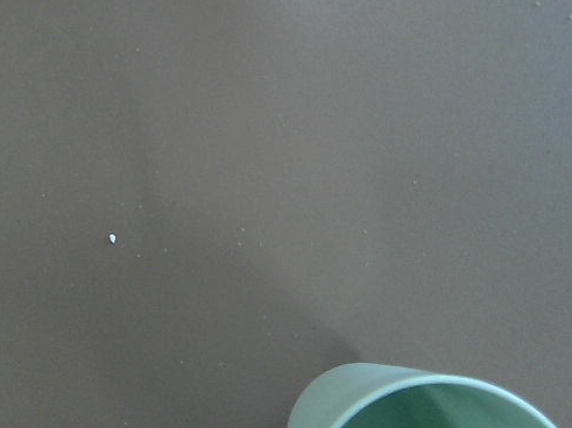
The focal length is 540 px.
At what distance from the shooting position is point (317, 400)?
0.210m

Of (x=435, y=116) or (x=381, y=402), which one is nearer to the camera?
(x=381, y=402)

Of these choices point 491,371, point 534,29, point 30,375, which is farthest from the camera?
point 534,29

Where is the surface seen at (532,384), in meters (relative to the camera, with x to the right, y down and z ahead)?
(0.108, 0.075, 0.244)

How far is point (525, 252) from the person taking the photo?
25.2 cm

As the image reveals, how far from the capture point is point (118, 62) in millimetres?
238

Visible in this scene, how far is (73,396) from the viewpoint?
0.217 metres

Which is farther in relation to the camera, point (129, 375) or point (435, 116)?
point (435, 116)

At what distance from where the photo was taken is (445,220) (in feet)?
0.816

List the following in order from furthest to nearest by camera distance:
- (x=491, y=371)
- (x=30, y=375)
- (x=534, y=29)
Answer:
(x=534, y=29) → (x=491, y=371) → (x=30, y=375)

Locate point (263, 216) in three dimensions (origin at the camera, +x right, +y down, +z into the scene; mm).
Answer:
(-10, 1, 237)

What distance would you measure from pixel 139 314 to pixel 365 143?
12.5 cm

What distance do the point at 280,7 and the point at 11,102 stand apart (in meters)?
0.128

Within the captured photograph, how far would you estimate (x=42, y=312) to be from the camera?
0.721ft

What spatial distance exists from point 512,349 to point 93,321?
0.181 meters

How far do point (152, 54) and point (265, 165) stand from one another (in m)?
0.072

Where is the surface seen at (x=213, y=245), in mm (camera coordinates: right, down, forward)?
(-31, 14, 233)

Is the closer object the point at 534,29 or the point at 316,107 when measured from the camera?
the point at 316,107

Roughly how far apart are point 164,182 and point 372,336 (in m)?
0.112

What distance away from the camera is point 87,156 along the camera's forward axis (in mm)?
230

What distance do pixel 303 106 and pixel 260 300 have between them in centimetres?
8.9

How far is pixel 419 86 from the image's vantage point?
10.07 inches

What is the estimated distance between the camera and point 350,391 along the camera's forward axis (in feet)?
0.646
